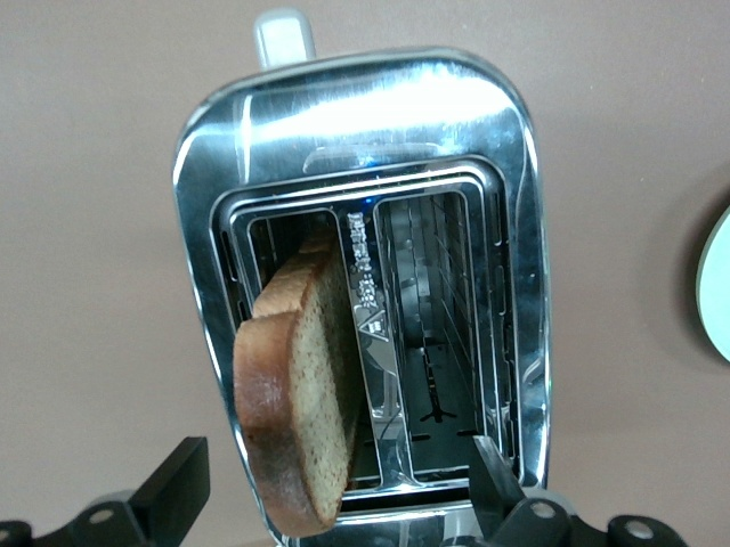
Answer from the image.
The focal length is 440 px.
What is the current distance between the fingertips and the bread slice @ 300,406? 0.022 metres
